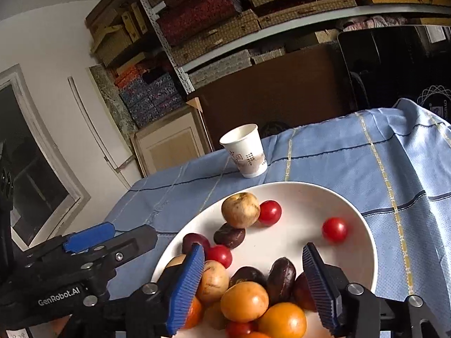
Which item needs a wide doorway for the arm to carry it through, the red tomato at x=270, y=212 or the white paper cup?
The white paper cup.
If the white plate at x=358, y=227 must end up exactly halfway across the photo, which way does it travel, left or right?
Left.
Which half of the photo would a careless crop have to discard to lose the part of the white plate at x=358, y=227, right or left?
Right.
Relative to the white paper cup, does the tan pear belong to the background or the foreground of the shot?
The foreground.
